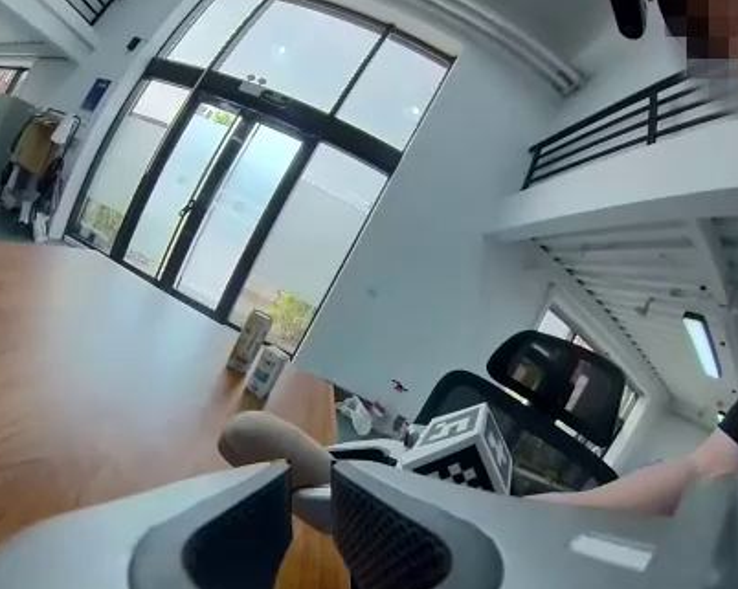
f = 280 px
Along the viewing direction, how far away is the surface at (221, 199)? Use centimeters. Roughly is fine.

Looking through the camera, the surface at (221, 199) is about 280 centimeters away.

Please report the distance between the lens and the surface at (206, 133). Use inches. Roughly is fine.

Seen from the camera, the surface at (206, 133) lies at a depth of 106 inches.

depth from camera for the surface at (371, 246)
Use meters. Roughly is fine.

From the viewpoint of this photo, the surface at (371, 246) is 2.82 meters away.

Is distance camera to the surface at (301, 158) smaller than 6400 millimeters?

yep

